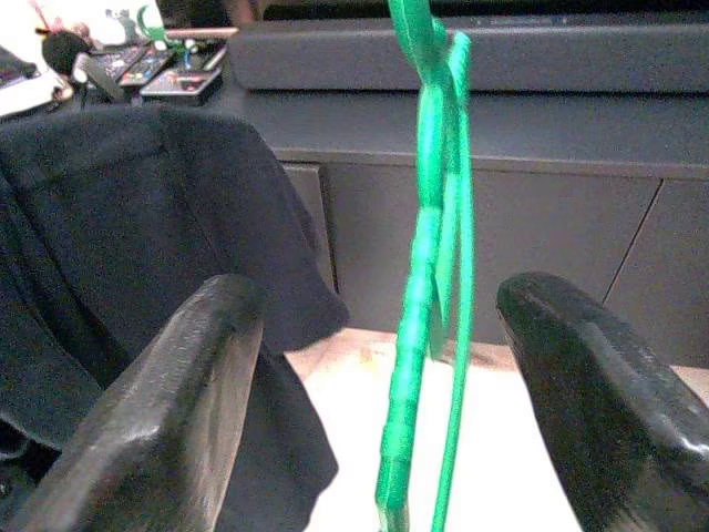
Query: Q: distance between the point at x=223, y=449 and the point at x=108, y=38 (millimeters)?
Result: about 1070 mm
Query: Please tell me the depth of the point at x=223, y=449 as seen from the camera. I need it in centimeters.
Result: about 7.1 cm
